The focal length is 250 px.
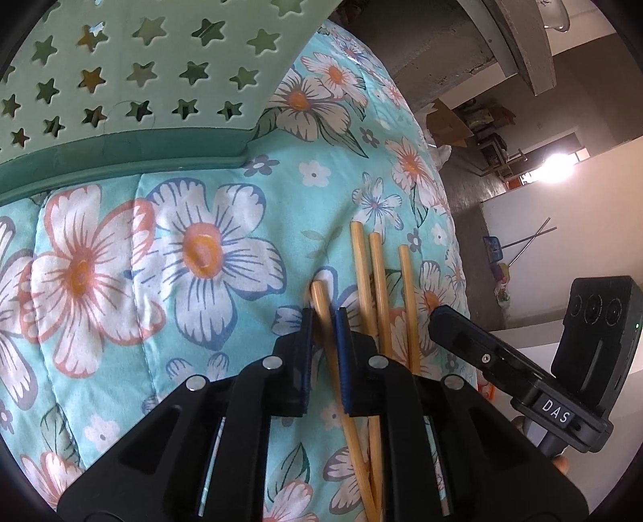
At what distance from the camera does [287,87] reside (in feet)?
0.445

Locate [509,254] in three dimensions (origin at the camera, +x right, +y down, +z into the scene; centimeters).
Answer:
(176.7, -1.1, 185.1)

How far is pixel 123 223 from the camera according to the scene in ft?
0.232

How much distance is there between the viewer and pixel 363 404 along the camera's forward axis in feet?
0.219

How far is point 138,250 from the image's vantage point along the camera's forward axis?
73 mm

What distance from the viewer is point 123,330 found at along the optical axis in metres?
0.064

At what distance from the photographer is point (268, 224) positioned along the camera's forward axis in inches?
4.12

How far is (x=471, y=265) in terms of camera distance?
1.590m

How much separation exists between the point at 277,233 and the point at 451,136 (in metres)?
1.067

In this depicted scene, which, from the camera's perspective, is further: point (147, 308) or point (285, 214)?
point (285, 214)

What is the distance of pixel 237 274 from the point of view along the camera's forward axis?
93mm

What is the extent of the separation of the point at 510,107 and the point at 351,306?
469.3 cm

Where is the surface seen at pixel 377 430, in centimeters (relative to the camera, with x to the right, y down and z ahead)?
(3.1, 10.0, 11.3)

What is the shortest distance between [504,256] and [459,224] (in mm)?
810

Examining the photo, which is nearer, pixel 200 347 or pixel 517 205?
pixel 200 347

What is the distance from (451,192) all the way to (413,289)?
187.0 cm

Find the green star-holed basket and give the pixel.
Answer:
(121, 80)

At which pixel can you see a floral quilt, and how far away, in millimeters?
(121, 261), 68 millimeters

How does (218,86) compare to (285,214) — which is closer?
(218,86)
